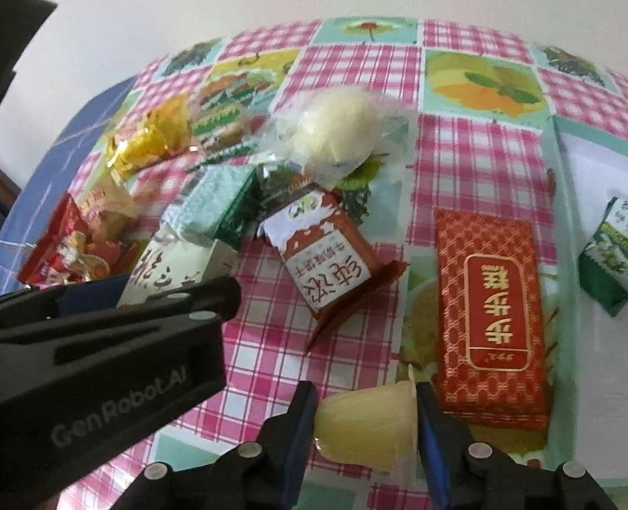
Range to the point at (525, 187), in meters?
0.177 m
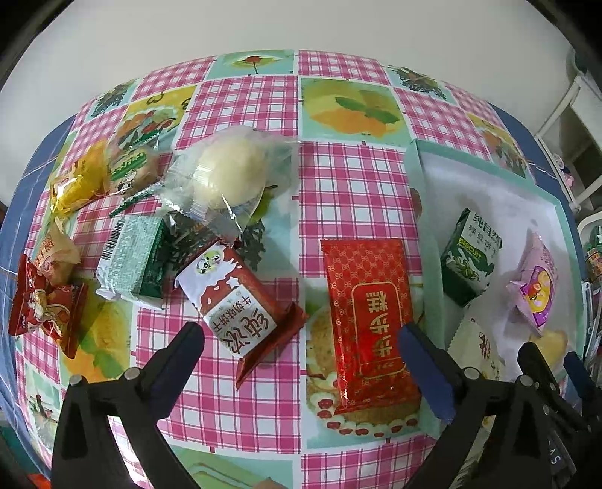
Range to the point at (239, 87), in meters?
0.213 m
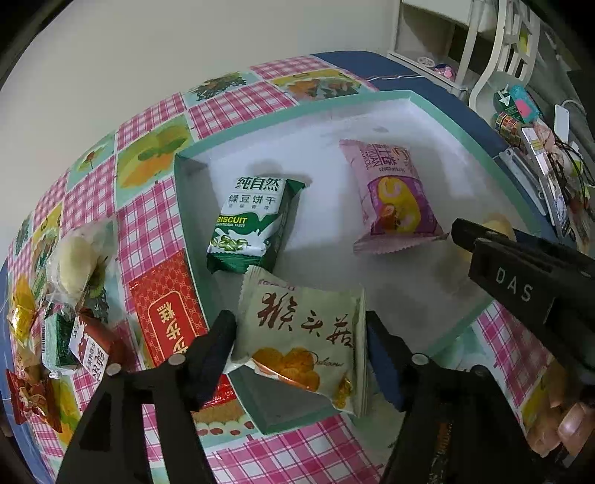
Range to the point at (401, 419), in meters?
0.111 m
